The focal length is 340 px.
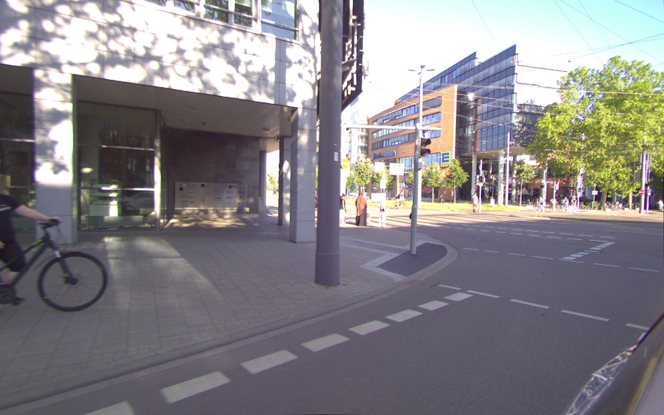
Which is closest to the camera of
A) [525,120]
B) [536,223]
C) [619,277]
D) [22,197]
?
[22,197]

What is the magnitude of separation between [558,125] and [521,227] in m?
39.0

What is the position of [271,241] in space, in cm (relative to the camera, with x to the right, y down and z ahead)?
(-161, 106, 993)

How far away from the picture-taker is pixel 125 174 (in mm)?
16127

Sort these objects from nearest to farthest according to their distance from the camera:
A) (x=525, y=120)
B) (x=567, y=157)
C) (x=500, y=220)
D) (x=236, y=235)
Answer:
(x=236, y=235)
(x=500, y=220)
(x=567, y=157)
(x=525, y=120)

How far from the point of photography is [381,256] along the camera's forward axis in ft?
28.7

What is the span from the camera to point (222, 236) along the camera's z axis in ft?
33.6

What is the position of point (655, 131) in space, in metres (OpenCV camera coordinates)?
(43.19, -9.11, 45.25)

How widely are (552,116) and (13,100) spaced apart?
184 ft

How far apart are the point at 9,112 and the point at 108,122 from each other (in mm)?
2927

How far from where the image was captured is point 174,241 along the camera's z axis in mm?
9013

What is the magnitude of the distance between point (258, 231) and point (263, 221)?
443cm

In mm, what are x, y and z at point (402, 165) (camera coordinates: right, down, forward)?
(15197, -7370, 69317)

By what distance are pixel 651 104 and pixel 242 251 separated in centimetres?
5523

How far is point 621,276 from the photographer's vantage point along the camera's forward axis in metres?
6.87

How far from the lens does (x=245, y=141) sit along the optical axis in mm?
18671

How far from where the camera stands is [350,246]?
1004cm

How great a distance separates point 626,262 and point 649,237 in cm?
731

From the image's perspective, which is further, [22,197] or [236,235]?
[236,235]

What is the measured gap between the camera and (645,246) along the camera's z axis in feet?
36.3

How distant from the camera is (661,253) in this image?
978 centimetres

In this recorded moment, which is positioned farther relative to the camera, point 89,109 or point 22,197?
point 89,109
